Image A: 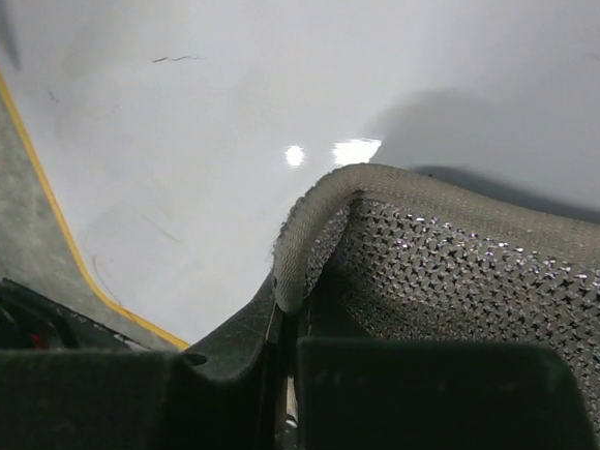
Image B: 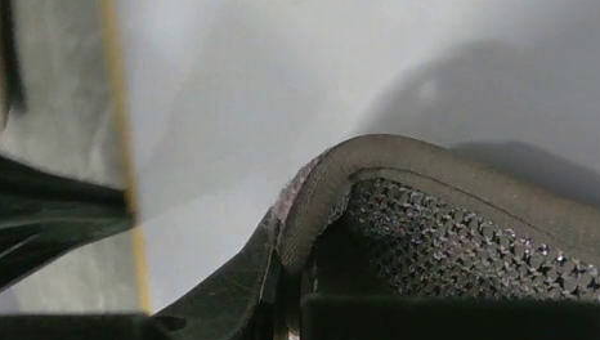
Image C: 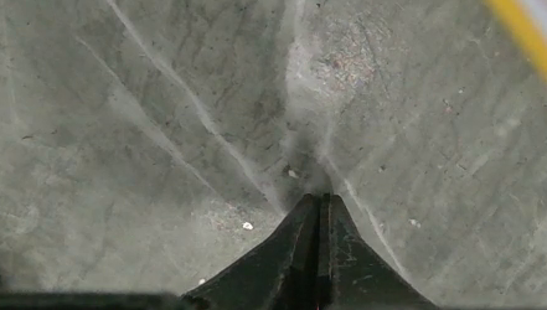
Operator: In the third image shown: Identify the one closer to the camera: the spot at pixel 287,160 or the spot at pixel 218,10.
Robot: the spot at pixel 218,10
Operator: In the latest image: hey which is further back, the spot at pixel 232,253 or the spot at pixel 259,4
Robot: the spot at pixel 232,253
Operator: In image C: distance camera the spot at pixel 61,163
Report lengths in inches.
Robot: approximately 5 inches
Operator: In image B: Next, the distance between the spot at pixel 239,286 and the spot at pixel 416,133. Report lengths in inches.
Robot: approximately 2 inches
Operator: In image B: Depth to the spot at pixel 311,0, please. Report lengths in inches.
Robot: approximately 5 inches
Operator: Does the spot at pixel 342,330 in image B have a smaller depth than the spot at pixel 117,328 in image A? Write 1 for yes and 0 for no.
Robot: 1
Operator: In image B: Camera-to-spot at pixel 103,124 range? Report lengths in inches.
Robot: approximately 10 inches
